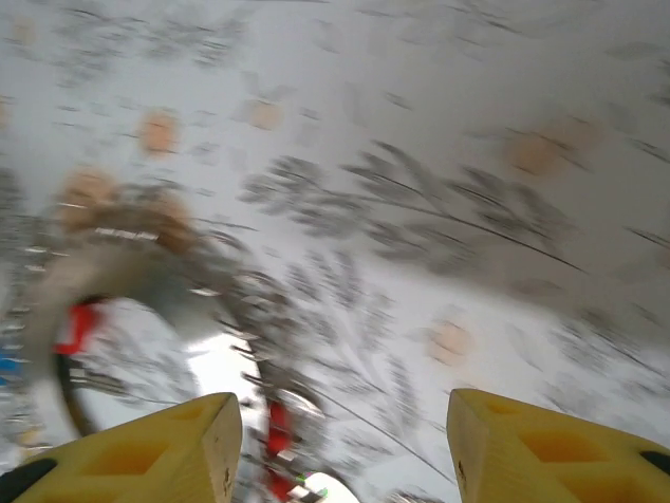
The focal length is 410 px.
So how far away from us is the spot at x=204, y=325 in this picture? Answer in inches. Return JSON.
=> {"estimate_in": 6.6}
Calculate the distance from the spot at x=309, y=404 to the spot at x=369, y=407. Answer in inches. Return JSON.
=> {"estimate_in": 0.9}
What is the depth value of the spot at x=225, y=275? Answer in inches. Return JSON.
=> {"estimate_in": 6.3}
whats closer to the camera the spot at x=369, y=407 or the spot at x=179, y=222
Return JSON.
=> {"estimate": "spot at x=369, y=407"}
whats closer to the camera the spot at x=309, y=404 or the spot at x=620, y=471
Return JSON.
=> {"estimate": "spot at x=620, y=471"}
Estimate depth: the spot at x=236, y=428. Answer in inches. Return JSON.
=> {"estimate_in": 3.6}
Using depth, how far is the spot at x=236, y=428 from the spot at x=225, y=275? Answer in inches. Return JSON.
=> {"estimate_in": 3.1}
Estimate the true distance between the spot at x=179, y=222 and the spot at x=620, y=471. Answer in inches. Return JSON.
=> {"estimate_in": 6.1}
